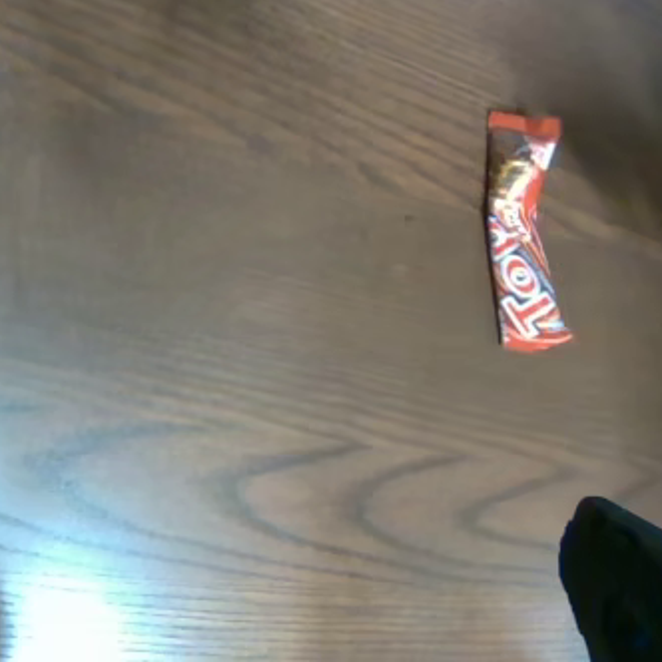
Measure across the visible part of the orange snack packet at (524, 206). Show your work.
Real size ≈ 17.9 cm
Endpoints: (520, 117), (533, 351)
Size in the image = √((533 − 520)² + (351 − 117)²) = 234 px
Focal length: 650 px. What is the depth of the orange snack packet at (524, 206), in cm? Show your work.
Depth = focal length × real size ÷ size in the image = 650 × 17.9 ÷ 234 = 49.7 cm
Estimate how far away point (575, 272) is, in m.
0.51
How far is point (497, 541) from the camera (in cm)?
49.2
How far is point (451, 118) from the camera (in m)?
0.47
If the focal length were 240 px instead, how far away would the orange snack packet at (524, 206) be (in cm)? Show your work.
Depth = focal length × real size ÷ size in the image = 240 × 17.9 ÷ 234 = 18.4 cm
